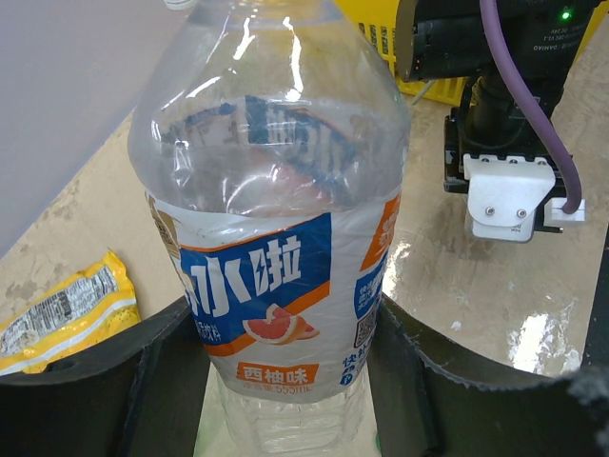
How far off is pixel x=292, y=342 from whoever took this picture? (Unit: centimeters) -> Somewhere near 9.6 cm.
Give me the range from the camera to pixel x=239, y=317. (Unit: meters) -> It's roughly 0.092 m from the lens.
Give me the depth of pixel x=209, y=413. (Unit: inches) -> 14.6 in, roughly.
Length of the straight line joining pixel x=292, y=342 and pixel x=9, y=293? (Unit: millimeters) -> 568 mm or so.
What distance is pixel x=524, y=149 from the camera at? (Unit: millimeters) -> I'd estimate 287 mm.
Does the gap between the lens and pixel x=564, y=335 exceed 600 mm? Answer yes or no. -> No
